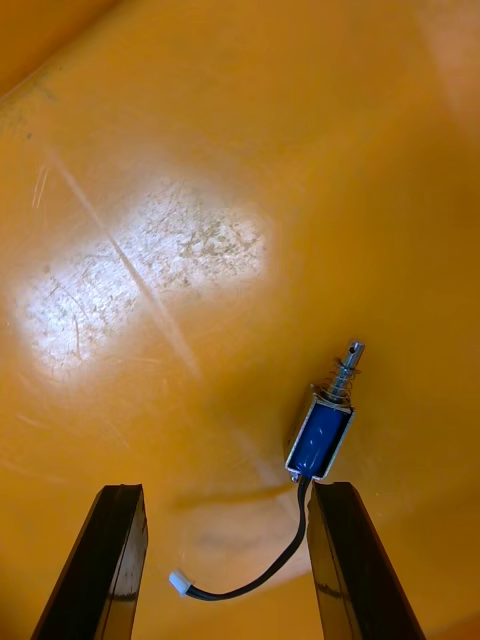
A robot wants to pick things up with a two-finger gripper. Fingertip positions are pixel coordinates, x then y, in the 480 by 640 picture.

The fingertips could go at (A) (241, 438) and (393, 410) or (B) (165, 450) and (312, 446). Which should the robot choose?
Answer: A

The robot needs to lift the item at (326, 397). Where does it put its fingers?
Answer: [[271, 396], [368, 433]]

